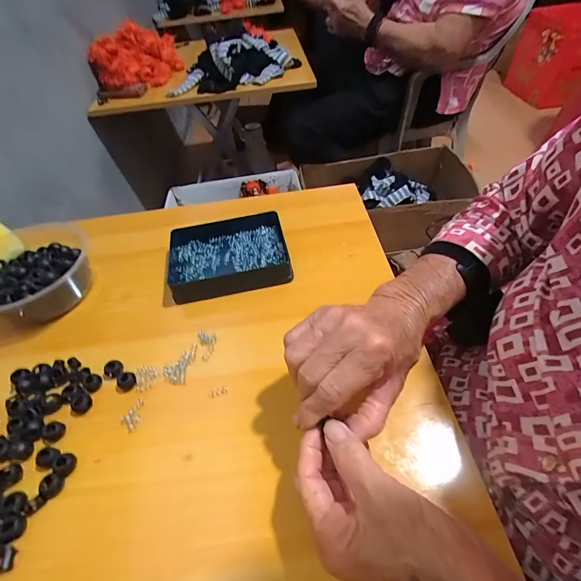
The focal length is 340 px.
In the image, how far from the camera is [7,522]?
10.41 inches

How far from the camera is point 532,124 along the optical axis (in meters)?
1.692

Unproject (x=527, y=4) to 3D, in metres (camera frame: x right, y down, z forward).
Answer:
(0.600, -0.725, 0.856)

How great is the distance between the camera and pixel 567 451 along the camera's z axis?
0.195 m

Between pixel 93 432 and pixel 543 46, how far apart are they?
2409 millimetres

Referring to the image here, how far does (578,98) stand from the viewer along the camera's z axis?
1220 millimetres

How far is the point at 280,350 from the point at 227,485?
13.0 cm

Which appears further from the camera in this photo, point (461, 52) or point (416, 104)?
point (416, 104)

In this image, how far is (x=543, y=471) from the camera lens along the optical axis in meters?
0.219

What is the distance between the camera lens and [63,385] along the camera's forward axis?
341mm

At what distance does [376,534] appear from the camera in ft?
0.613

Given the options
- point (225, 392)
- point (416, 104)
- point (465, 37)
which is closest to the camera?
point (225, 392)

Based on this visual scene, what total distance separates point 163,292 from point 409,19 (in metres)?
1.019

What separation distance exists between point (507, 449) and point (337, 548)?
0.455ft

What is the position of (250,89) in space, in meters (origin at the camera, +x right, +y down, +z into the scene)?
(-0.107, -0.543, 0.913)

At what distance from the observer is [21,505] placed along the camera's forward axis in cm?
27.3

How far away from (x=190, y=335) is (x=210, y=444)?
12.3 cm

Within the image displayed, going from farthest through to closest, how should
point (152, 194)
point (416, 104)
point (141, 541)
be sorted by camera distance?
point (152, 194), point (416, 104), point (141, 541)

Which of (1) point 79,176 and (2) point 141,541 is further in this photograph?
(1) point 79,176

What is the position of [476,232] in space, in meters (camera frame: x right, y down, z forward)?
(0.179, -0.055, 0.326)

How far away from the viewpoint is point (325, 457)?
0.800ft

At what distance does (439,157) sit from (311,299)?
887 mm

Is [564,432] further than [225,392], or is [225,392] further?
[225,392]
